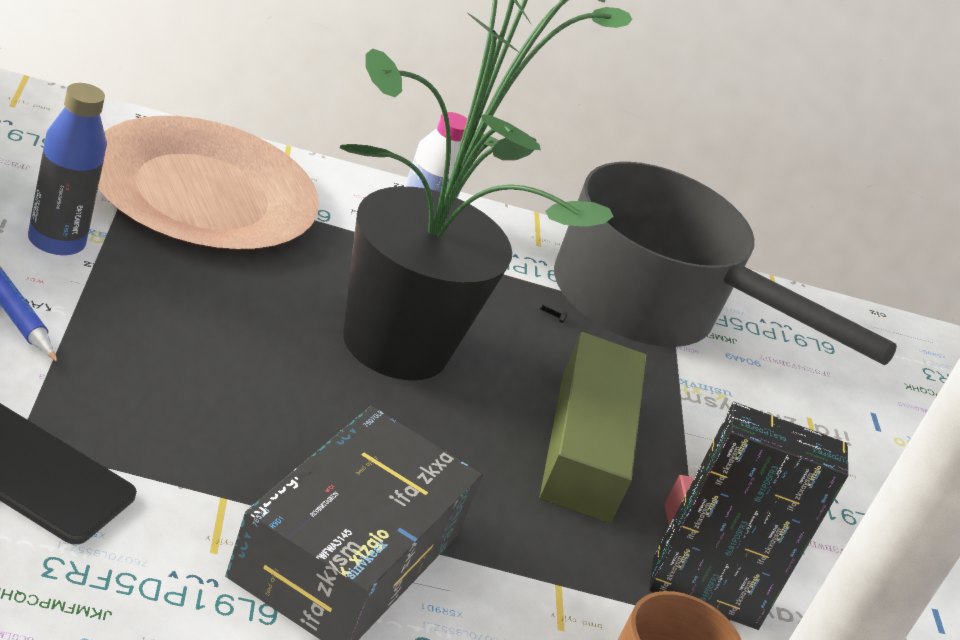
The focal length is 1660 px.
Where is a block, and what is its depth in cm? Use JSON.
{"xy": [595, 428], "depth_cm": 132.3}
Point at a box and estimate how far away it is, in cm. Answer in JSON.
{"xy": [352, 527], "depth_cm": 112.3}
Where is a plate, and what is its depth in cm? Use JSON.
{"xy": [206, 182], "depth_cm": 151.9}
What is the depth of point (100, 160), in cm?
133.7
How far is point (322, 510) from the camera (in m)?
1.13
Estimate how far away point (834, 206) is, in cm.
195.3
